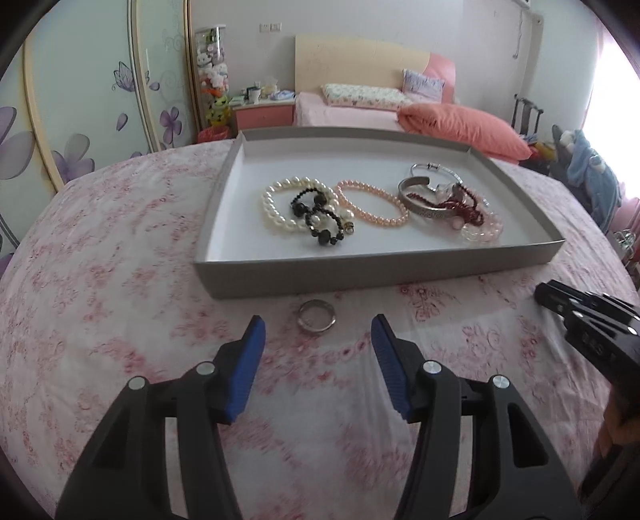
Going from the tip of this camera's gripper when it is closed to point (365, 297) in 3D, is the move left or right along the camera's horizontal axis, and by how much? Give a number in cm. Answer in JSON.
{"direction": "right", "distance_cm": 2.9}

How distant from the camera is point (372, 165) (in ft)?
0.859

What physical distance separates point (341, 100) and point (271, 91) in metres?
0.608

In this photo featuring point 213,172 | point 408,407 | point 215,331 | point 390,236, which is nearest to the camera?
point 408,407

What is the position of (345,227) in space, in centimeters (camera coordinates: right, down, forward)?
(2.0, -2.6, 18.6)

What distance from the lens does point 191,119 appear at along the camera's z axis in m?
1.617

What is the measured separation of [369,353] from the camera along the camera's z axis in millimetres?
126

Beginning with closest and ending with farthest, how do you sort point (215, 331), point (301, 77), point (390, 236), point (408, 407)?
point (408, 407) → point (215, 331) → point (390, 236) → point (301, 77)

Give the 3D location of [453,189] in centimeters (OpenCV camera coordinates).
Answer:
(13.4, -7.1, 21.1)

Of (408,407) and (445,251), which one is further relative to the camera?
(445,251)

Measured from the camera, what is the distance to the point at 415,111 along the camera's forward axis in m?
1.097

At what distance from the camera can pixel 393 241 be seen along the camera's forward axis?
182 millimetres

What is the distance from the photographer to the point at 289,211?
0.649 feet

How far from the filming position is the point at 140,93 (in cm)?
84.3

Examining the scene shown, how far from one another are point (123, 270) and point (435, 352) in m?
0.234

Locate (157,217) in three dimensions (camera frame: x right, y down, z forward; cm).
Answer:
(-15.4, -4.1, 19.7)

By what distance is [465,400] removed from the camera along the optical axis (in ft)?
0.205

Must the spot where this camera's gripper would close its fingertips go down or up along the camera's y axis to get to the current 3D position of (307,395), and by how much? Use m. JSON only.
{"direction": "down", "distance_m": 0.033}

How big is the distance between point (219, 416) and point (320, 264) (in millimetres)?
87

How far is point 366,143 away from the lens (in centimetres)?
27.7

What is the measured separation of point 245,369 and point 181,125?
2.009 meters

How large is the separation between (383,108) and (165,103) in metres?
1.508

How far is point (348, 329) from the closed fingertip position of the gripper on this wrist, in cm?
1.8

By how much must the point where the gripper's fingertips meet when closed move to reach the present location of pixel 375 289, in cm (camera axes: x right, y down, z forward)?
(3.6, -1.7, 2.4)

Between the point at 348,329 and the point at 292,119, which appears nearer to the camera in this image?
the point at 348,329

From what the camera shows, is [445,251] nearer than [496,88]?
Yes

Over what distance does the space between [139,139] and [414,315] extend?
152.7 centimetres
